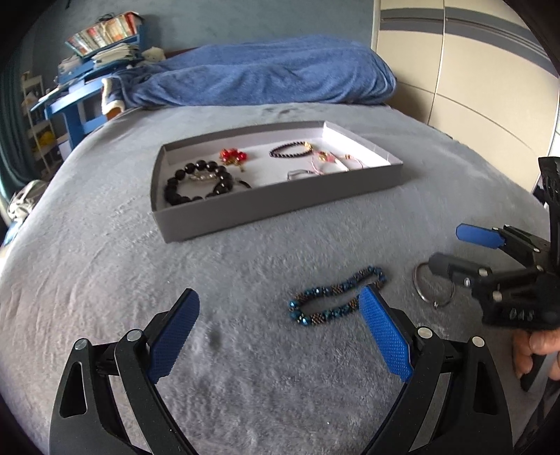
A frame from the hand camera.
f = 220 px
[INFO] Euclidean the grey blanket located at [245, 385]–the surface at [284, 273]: 0.085 m.
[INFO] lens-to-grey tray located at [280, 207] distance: 0.201 m.
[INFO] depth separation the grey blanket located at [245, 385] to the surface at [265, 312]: 0.037 m.
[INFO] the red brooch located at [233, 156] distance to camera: 0.296 m.
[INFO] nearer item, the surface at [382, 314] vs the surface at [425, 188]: The surface at [382, 314].
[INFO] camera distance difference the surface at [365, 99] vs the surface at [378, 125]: 0.267 m.
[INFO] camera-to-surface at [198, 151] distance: 0.305 m.
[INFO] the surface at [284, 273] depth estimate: 0.159 m.
